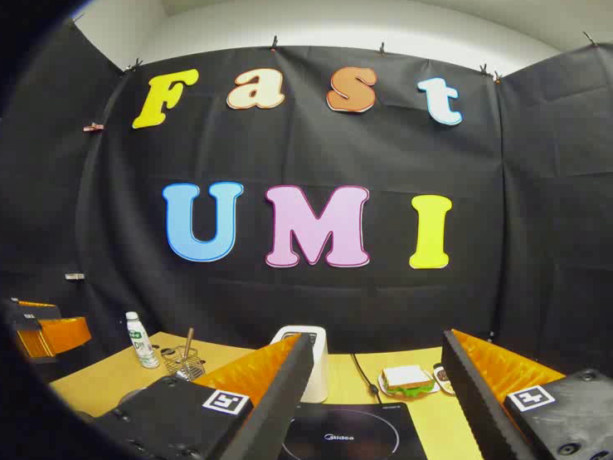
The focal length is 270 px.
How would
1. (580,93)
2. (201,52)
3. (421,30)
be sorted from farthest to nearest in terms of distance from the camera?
(421,30)
(201,52)
(580,93)

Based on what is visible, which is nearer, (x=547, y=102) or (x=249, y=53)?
(x=547, y=102)

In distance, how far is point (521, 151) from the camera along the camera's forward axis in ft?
2.805

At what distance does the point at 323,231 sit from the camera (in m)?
0.965

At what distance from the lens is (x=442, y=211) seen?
952mm

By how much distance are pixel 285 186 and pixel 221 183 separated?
0.824ft

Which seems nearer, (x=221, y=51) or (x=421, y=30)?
(x=221, y=51)

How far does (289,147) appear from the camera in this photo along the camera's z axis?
983mm

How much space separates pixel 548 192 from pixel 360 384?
103.0 cm

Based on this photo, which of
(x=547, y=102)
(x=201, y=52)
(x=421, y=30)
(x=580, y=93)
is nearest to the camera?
(x=580, y=93)

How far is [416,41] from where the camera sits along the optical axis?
107.6 centimetres

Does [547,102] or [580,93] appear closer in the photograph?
[580,93]

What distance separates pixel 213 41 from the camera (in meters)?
0.992

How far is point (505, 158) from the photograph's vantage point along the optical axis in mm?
946

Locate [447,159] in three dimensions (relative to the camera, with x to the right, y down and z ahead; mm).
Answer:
(572, -333, 973)

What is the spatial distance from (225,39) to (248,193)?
95.9cm

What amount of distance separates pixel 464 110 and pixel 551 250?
32.52 inches

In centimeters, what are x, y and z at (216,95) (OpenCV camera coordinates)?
(-43.1, -62.9, 97.9)

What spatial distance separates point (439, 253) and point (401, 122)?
2.073 feet

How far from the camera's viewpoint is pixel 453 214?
37.41 inches

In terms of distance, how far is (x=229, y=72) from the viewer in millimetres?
981

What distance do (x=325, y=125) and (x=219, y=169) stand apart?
453 millimetres

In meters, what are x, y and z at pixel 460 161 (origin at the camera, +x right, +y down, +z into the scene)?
(0.636, -0.330, 0.967)
